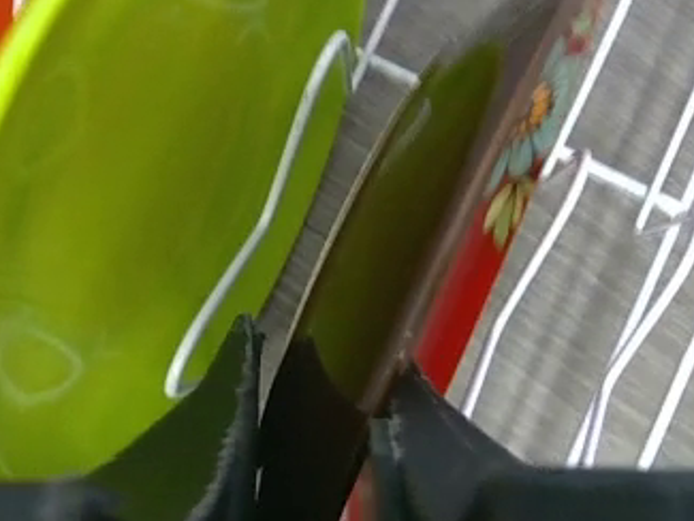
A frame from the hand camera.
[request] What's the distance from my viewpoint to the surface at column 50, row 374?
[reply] 6.1 inches
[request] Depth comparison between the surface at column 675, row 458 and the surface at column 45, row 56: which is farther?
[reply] the surface at column 675, row 458
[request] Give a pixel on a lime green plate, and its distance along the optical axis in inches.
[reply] column 114, row 150, 5.9 inches
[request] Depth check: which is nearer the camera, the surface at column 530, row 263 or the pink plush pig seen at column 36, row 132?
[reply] not visible
